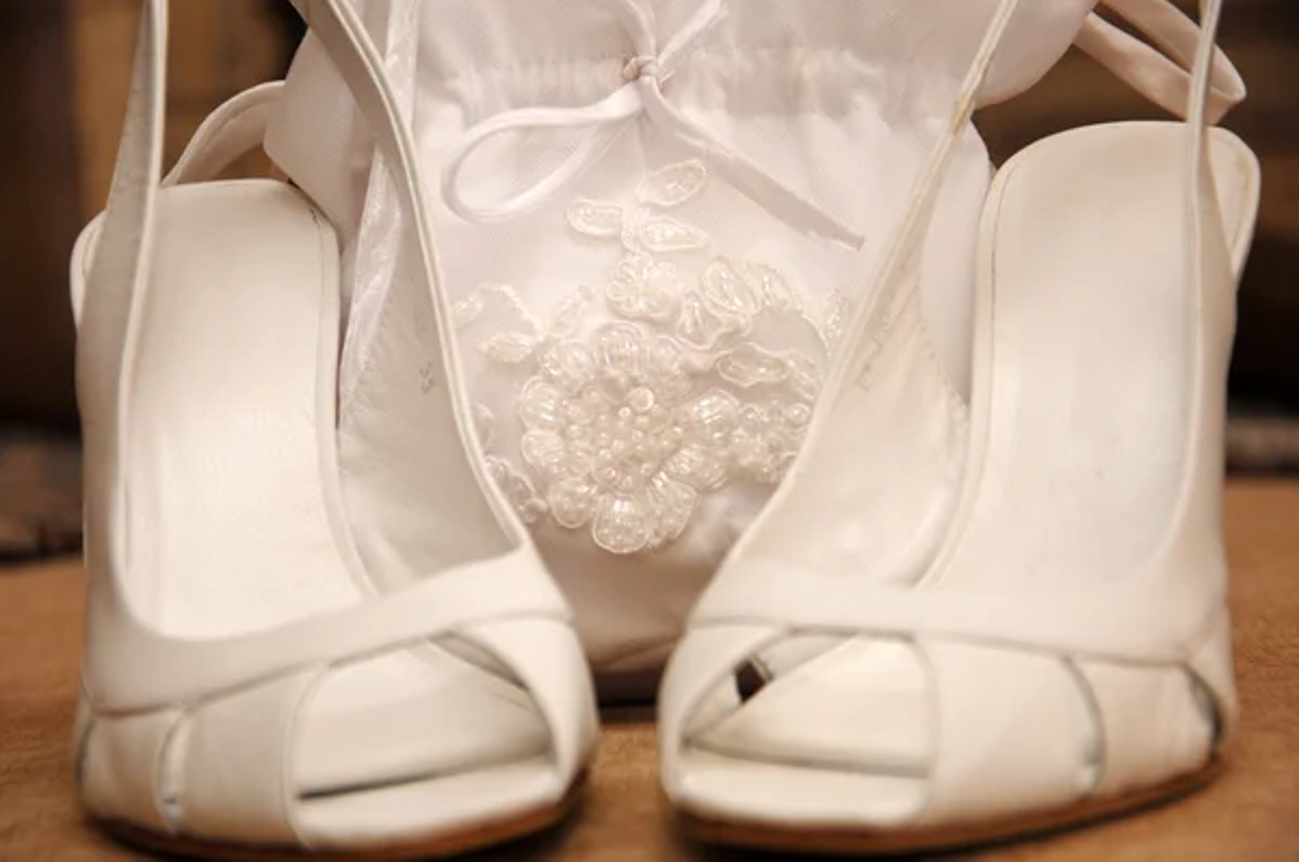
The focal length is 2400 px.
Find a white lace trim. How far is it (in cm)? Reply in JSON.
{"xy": [650, 377], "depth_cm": 43.2}
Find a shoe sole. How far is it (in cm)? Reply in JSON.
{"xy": [938, 837], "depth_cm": 34.9}
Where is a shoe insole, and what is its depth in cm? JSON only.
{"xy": [1042, 423], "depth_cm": 44.5}
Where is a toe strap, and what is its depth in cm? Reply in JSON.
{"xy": [548, 683], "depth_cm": 35.5}
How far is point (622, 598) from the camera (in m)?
0.438
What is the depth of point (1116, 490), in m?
0.421
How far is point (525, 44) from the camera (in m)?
0.460
